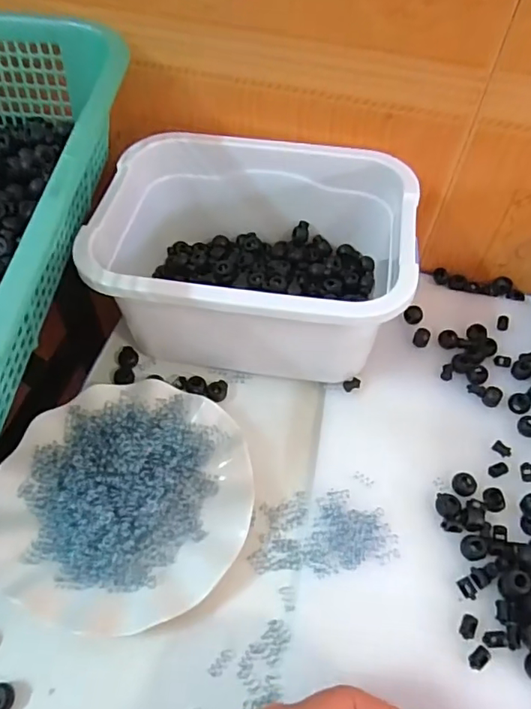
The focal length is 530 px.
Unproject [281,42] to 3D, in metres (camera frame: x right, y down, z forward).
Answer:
(0.013, -0.248, 0.423)

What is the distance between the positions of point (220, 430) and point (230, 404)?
0.131ft

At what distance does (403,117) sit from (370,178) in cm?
5.4

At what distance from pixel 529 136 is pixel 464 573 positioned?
13.47 inches

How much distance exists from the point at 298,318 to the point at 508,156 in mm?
237

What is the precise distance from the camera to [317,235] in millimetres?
522

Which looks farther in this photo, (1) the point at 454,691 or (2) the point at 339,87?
(2) the point at 339,87

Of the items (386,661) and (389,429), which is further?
(389,429)

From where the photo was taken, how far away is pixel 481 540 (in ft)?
1.248

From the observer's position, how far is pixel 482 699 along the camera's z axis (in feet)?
1.081

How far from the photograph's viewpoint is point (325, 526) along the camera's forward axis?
38.6 centimetres

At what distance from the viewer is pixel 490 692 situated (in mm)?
332

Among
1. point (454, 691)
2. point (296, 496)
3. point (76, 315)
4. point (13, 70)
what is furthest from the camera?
point (76, 315)

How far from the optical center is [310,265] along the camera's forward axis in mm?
503

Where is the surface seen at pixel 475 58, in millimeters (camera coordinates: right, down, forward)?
(155, -218, 392)

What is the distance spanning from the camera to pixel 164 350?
1.559 ft

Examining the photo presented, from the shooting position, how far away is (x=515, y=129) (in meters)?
0.426

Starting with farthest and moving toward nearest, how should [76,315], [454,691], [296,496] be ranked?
[76,315], [296,496], [454,691]

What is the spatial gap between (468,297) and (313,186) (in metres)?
0.189

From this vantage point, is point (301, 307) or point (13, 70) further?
point (13, 70)

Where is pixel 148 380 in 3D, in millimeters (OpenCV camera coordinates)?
(-99, 22, 449)

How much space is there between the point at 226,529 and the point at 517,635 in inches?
8.08

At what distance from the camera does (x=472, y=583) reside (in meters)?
0.366
